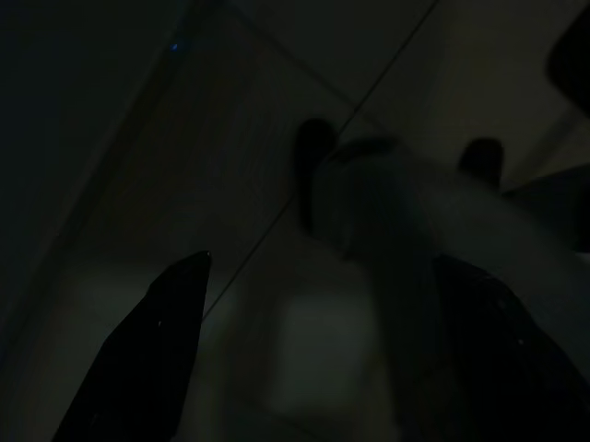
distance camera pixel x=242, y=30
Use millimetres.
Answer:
524 mm
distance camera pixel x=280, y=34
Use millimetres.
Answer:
530 mm
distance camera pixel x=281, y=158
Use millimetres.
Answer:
583 mm
